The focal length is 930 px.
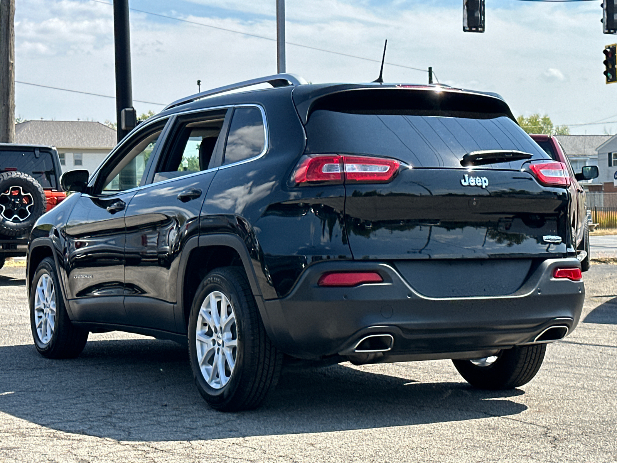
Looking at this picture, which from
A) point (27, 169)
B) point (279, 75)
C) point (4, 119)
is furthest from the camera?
point (4, 119)

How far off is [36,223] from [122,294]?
181 cm

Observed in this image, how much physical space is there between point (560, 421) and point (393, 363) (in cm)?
228

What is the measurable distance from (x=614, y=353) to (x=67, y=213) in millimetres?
4613

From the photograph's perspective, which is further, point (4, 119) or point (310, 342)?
point (4, 119)

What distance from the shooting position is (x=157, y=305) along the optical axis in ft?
19.8

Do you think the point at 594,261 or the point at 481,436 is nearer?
the point at 481,436

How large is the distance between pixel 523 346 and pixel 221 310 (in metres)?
1.94

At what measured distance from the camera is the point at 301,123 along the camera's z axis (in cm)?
513

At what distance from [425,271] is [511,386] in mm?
1604

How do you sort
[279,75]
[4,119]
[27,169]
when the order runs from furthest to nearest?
[4,119] → [27,169] → [279,75]

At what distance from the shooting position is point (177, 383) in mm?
6285

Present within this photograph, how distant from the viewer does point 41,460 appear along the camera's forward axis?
4281mm

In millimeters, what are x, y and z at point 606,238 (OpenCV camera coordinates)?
(10277, 233, 32094)

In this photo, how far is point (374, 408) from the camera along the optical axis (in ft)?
18.0

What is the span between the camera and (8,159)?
49.3 ft

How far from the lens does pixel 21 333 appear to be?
8789mm

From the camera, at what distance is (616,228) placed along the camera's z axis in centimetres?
4328

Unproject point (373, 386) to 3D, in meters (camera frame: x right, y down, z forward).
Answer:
(0.44, 1.04, 6.27)

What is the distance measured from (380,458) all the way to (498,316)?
1155mm

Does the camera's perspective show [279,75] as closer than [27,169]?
Yes

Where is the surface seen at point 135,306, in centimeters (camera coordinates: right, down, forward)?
(-118, 51, 632)

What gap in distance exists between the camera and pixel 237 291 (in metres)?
5.15
